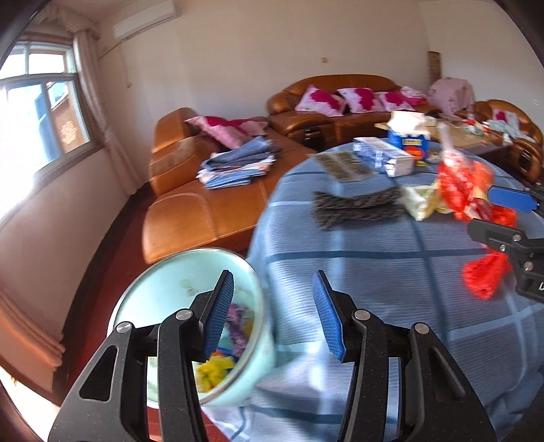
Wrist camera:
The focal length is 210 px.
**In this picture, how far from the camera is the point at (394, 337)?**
About 6.3 centimeters

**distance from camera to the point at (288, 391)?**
About 13.2 centimeters

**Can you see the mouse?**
Nope

